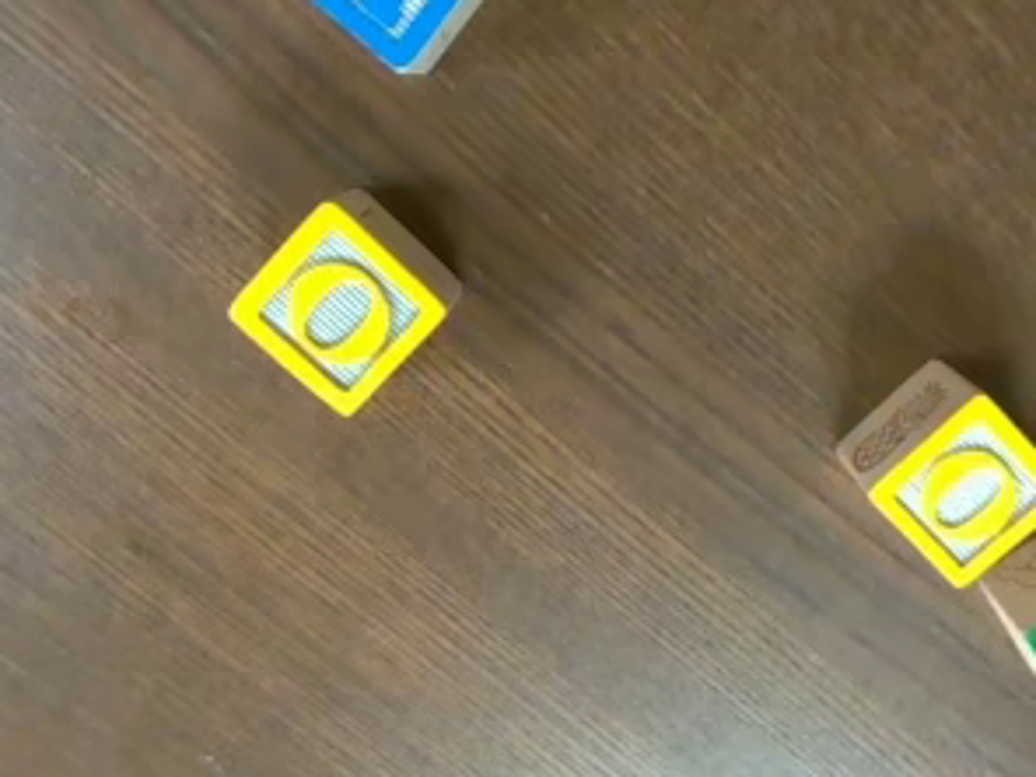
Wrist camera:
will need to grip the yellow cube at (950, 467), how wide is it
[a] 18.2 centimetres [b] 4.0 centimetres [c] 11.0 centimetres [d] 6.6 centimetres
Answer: [b]
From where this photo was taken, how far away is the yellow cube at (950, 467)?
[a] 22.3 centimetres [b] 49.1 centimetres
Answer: [a]
